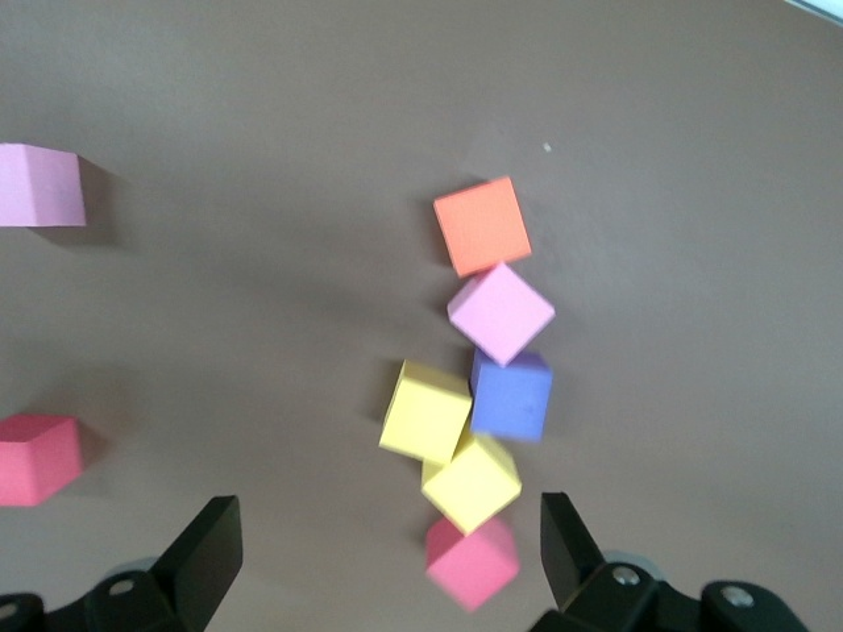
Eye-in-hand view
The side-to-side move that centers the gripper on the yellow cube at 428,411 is 16 mm right.
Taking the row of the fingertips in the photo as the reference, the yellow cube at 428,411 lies above it.
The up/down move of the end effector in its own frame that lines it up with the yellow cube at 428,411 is 47 mm down.
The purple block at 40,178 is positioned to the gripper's left.
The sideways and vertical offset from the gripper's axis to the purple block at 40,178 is 295 mm left and 143 mm up.
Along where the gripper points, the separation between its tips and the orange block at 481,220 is 237 mm.
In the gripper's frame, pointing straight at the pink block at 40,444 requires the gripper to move down.
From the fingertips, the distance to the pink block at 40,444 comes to 439 mm.
